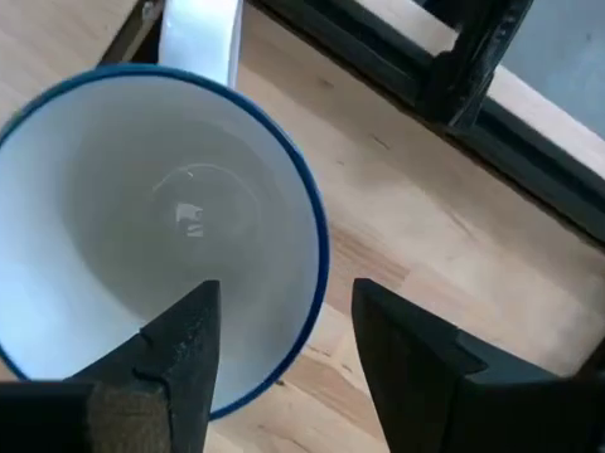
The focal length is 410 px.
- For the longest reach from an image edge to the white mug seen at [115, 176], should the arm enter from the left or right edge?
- Right.
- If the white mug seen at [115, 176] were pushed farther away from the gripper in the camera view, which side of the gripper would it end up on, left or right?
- Left.
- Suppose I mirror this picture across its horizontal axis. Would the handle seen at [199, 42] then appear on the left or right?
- Left.
